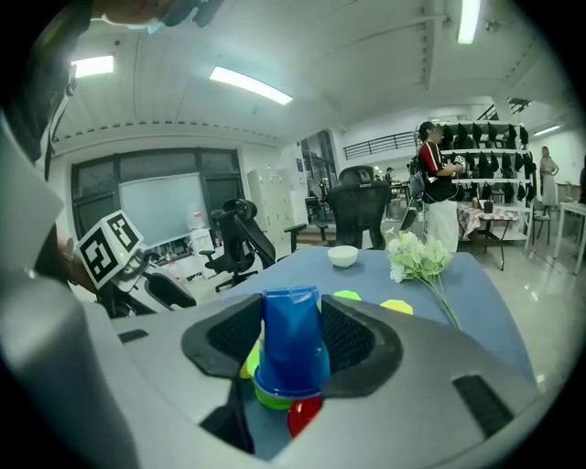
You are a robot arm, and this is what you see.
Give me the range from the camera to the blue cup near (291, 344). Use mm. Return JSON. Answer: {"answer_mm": 82}
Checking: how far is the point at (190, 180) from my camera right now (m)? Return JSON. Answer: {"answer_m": 2.470}
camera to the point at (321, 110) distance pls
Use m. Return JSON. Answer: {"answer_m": 2.431}
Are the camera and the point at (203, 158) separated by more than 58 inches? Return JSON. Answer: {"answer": true}
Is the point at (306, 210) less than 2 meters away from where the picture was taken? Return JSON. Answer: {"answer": false}
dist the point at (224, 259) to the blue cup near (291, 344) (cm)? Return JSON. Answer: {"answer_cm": 162.6}
